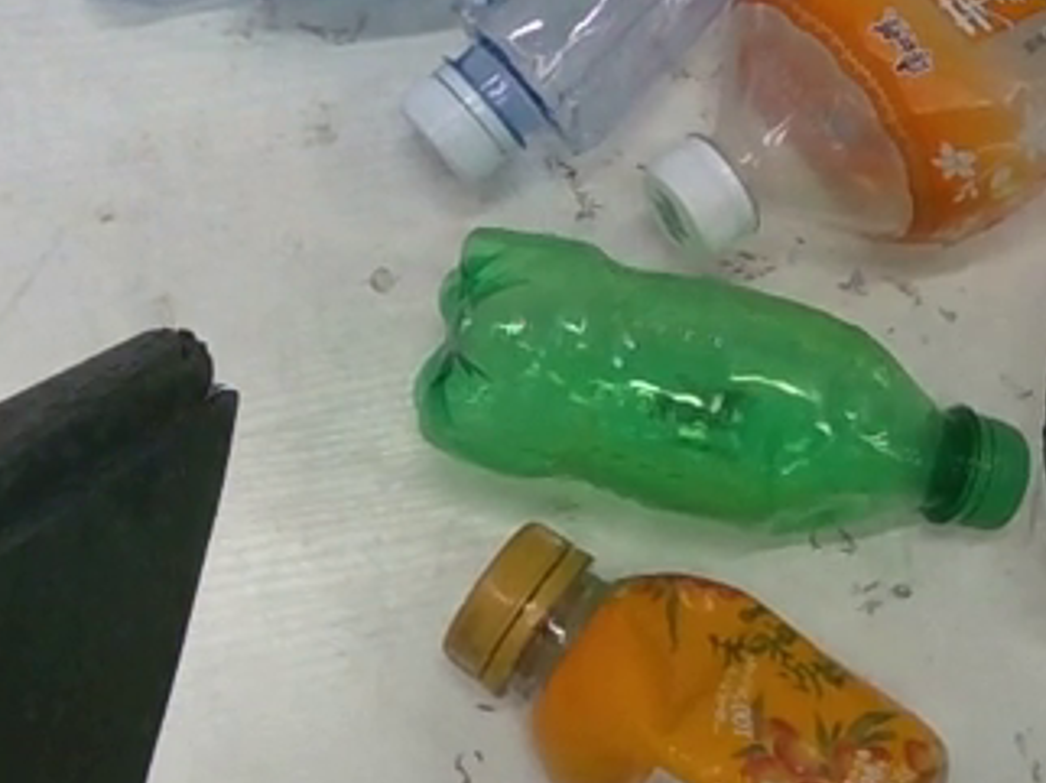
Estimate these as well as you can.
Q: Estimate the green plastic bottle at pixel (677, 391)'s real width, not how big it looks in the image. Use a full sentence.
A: For the green plastic bottle at pixel (677, 391), the width is 5.7cm.
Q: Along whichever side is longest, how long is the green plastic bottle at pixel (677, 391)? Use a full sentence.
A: At full length, the green plastic bottle at pixel (677, 391) measures close to 15.5cm.
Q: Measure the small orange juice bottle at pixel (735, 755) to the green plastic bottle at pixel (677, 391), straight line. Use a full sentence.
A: The estimated distance from the green plastic bottle at pixel (677, 391) to the small orange juice bottle at pixel (735, 755) is 8.4cm.
